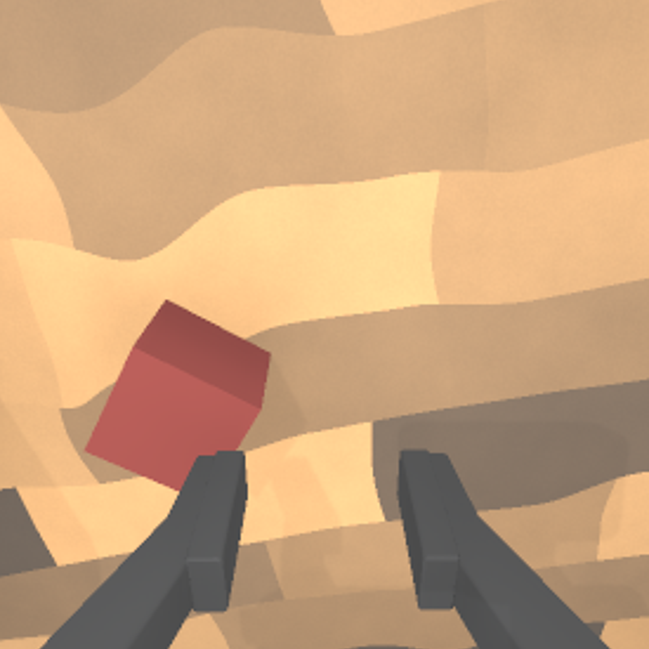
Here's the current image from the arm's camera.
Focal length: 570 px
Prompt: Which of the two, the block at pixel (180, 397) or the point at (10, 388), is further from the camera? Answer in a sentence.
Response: That's the point at (10, 388).

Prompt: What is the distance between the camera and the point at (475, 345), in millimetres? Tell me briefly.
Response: Depth: 165 mm.

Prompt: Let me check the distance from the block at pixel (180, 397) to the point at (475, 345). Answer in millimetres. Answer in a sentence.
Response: I'd say 84 mm.

